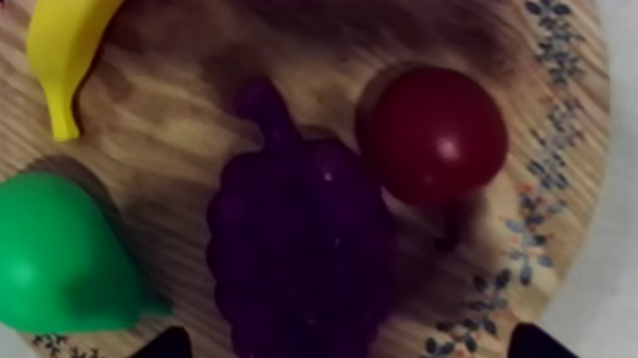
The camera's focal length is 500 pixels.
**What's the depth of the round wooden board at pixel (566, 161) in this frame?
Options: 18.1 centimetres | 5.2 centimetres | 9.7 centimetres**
18.1 centimetres

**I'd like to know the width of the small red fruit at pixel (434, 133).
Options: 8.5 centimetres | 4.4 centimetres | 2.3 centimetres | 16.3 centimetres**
4.4 centimetres

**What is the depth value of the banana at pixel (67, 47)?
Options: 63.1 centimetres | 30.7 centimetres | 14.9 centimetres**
14.9 centimetres

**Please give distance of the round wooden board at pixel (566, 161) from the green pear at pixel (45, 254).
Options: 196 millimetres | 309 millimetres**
196 millimetres

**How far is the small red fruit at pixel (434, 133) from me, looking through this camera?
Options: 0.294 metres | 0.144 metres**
0.144 metres

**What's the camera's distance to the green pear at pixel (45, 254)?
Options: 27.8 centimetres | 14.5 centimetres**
14.5 centimetres

